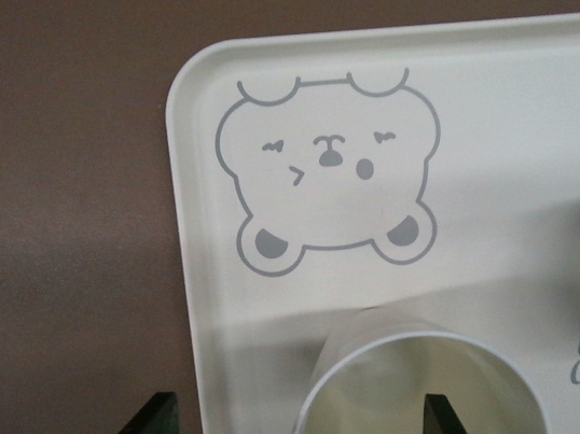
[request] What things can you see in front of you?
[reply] A white tray with a grey cartoon bear face, a white cup, a brown surface and two dark gripper tips.
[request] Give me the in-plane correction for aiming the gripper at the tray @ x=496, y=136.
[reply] Right by 9.0 centimeters and up by 11.7 centimeters
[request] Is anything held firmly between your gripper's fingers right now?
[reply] No, nothing appears to be gripped
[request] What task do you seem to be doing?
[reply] Possibly reaching for a white cup
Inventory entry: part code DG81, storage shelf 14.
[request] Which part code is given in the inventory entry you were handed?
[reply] DG81
